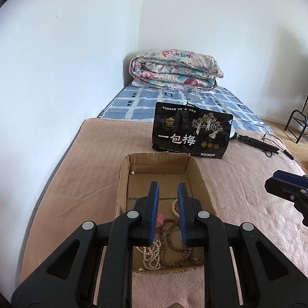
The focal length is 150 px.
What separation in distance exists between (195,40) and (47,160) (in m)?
1.602

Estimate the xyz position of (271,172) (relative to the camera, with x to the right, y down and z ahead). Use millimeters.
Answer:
(418, 72, 395)

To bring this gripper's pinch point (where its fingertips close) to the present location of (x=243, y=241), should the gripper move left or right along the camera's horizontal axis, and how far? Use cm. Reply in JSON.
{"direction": "right", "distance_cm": 3.2}

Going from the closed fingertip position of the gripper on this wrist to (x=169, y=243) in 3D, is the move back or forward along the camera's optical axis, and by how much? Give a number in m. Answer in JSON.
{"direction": "forward", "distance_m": 0.106}

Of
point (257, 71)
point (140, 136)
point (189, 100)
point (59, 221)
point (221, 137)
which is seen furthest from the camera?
point (257, 71)

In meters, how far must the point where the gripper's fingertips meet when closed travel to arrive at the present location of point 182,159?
0.240

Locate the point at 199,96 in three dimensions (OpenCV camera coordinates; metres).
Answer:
(0.332, -0.425, 0.985)

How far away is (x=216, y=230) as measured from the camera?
2.46 inches

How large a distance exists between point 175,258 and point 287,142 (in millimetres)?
1849

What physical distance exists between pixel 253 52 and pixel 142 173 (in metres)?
1.828

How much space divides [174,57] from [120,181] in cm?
98.2

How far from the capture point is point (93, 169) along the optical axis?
1.248ft

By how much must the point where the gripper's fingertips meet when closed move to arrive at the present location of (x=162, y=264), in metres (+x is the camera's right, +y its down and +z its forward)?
(-0.003, 0.168, 0.076)

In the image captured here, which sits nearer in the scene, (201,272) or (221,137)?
(201,272)

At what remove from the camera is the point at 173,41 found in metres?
1.163

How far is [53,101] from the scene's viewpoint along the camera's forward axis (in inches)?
13.14

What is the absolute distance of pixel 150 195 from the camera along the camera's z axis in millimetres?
101

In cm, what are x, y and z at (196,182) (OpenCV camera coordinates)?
(9.6, 6.4, 31.6)

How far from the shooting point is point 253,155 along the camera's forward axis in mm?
468

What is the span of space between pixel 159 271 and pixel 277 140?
796 mm

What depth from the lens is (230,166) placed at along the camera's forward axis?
0.418m

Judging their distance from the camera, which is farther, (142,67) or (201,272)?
(142,67)

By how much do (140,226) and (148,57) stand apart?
1.087 meters

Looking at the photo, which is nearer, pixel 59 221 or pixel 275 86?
pixel 59 221

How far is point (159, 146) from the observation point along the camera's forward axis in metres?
0.454

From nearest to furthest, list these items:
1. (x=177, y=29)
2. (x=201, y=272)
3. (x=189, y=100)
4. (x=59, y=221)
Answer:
(x=201, y=272) → (x=59, y=221) → (x=189, y=100) → (x=177, y=29)

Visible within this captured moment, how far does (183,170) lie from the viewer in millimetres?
379
